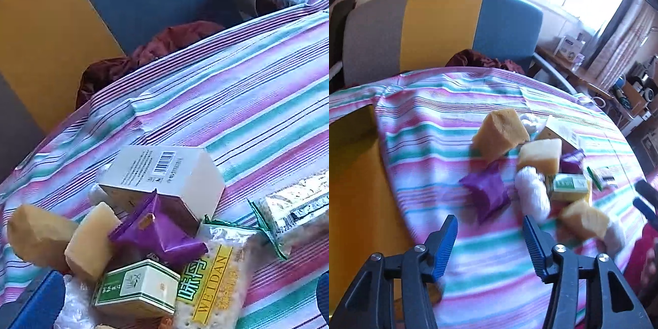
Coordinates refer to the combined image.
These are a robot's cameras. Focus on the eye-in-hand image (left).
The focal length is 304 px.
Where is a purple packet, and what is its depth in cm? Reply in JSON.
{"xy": [159, 229], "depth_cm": 21.4}
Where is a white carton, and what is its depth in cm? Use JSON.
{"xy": [164, 175], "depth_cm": 24.4}
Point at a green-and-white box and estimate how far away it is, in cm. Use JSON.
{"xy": [137, 286], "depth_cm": 19.0}
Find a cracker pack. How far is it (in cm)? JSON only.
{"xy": [213, 304], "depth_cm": 19.0}
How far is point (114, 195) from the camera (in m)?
0.271
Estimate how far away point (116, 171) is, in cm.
27.5
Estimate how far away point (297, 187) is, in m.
0.213
